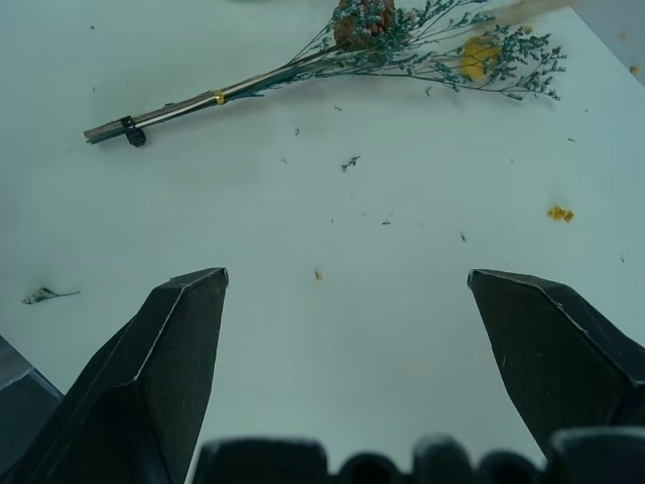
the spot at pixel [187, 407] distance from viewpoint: 74 mm
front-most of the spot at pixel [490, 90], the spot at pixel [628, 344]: The spot at pixel [628, 344]
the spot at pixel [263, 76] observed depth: 229 mm
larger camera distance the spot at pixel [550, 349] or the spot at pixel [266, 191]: The spot at pixel [266, 191]
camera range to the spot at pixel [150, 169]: 210 mm
